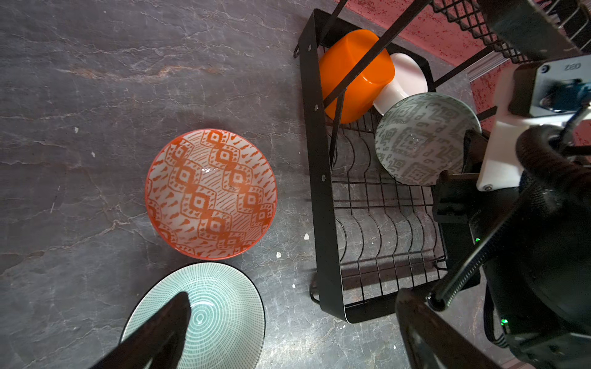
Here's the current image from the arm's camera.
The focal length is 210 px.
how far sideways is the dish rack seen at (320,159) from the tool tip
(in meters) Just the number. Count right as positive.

0.039

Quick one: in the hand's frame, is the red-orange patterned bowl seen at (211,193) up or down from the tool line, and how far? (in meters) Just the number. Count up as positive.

-0.028

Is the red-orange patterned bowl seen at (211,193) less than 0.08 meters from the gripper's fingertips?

no

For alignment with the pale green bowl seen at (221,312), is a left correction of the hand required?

yes

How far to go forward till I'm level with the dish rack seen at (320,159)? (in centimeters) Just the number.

20.0

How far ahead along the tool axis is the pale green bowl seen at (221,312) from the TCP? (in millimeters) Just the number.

82

